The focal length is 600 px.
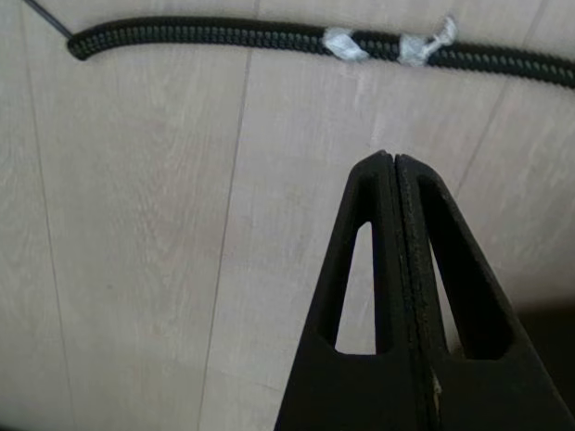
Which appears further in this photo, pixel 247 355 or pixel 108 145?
pixel 247 355

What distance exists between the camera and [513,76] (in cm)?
42.9

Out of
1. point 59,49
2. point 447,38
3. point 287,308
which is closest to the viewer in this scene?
point 447,38

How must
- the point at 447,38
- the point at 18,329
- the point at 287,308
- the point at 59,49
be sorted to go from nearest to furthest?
the point at 447,38, the point at 59,49, the point at 287,308, the point at 18,329

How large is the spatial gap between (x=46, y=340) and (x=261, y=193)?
46.2cm

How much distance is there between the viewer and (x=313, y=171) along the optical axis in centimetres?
55.1

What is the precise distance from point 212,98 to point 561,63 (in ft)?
0.939

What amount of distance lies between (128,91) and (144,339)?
0.374 metres

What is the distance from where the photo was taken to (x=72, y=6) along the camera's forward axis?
51.2 cm

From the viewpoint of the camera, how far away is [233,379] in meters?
0.810

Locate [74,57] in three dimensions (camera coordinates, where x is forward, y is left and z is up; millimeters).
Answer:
(546, 187, 140)

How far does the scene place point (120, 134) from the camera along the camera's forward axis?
0.589 meters

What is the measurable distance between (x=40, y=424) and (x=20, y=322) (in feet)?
0.917

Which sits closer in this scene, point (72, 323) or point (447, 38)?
point (447, 38)

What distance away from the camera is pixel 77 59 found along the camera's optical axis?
0.525m

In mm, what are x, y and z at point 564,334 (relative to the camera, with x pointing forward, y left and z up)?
(530, -252, -108)

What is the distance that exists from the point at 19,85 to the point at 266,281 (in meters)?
0.312

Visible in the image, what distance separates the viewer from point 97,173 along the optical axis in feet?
2.076

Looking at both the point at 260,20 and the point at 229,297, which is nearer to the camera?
the point at 260,20

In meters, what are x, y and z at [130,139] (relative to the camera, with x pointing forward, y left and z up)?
(0.589, 0.149, 0.073)

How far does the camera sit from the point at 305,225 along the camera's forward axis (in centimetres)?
59.8

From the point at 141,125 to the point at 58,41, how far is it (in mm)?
99

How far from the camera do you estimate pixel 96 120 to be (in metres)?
0.585
